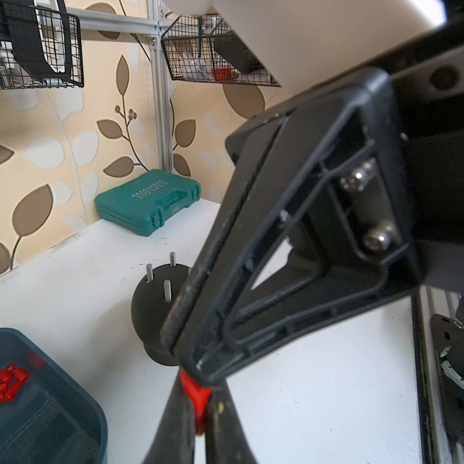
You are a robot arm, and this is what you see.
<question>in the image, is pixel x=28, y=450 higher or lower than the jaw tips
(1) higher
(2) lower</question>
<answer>(2)</answer>
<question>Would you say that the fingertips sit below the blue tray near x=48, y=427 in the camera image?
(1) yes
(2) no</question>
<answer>(2)</answer>
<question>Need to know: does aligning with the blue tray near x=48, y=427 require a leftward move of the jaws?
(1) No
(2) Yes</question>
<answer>(2)</answer>
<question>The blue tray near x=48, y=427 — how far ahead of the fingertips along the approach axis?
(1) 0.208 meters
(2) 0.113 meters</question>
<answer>(2)</answer>
